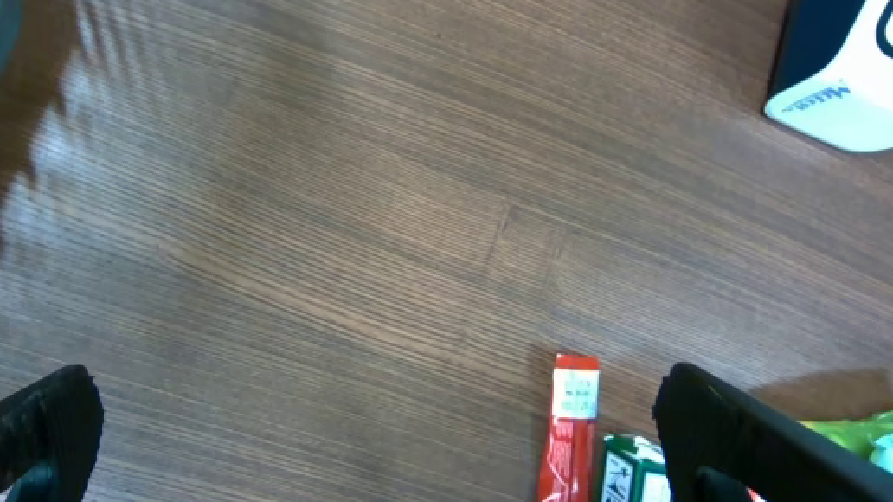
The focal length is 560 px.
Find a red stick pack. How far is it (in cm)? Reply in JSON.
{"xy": [571, 435], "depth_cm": 30.1}
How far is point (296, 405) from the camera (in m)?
0.284
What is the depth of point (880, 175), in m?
0.369
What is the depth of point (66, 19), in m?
0.290
